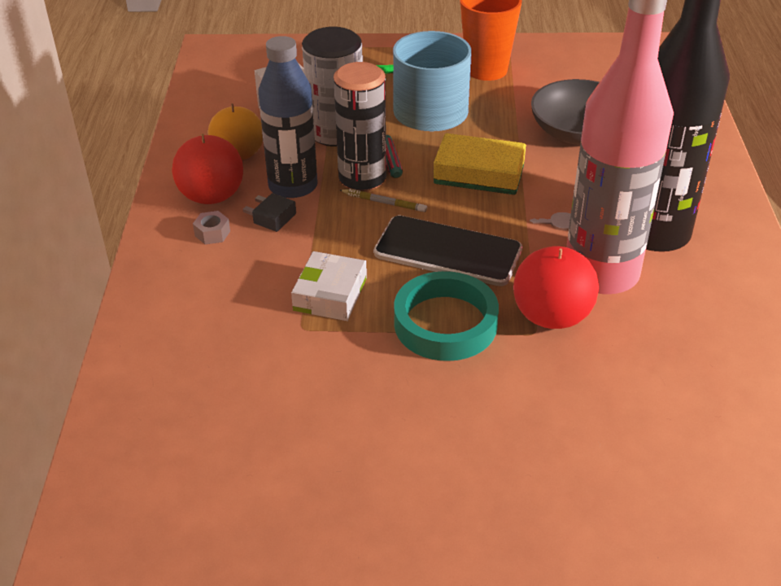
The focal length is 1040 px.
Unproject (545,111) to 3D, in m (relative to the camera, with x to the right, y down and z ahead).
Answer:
(0.184, -0.216, 1.236)

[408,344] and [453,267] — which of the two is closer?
[408,344]

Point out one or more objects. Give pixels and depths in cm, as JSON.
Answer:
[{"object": "phone", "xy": [448, 249], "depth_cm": 105.3}, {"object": "cup", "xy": [490, 35], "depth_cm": 126.1}]

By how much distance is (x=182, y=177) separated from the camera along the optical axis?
3.562 feet

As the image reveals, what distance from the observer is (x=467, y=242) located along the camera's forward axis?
3.479ft

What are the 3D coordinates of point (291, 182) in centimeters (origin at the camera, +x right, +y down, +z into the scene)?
(-10.6, -11.9, 111.9)

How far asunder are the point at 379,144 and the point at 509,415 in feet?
1.161

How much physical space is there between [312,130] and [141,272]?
0.232 m

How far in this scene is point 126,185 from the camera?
7.801ft

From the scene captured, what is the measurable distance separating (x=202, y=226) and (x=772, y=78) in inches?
81.99

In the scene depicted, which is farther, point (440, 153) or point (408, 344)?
point (440, 153)

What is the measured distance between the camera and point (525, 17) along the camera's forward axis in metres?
2.965

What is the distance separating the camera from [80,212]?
1.544 meters

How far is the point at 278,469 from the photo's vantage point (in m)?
0.858

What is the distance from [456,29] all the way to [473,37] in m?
1.700

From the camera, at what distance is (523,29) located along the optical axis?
291.2 cm

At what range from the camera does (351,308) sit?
3.263ft

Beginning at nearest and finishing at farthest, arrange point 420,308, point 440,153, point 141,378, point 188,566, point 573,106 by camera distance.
point 188,566 → point 141,378 → point 420,308 → point 440,153 → point 573,106
